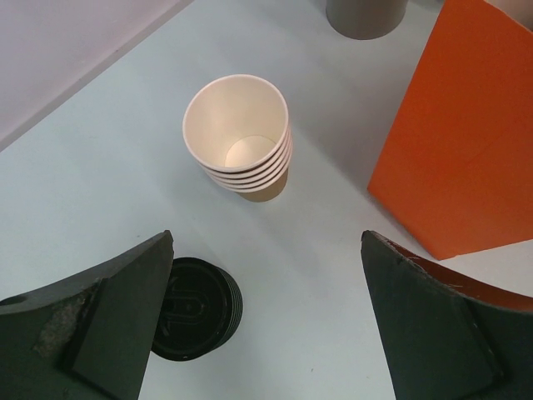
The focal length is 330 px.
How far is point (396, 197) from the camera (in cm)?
31.6
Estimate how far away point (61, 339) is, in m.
0.071
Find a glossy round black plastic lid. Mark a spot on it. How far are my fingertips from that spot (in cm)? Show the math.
Where the fingertips would meet: pixel (265, 241), depth ≈ 14.9 cm
Glossy round black plastic lid: pixel (201, 312), depth ≈ 29.9 cm
Forward = object depth - fingertip depth = 29.9 - 14.9 = 15.0 cm
Right of the fingertips ≈ -6.1 cm
Down from the fingertips ≈ 8.4 cm
Straight-line distance = √(forward² + right² + down²) = √(15.0² + (-6.1)² + 8.4²) = 18.2 cm
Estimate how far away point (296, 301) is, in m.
0.353
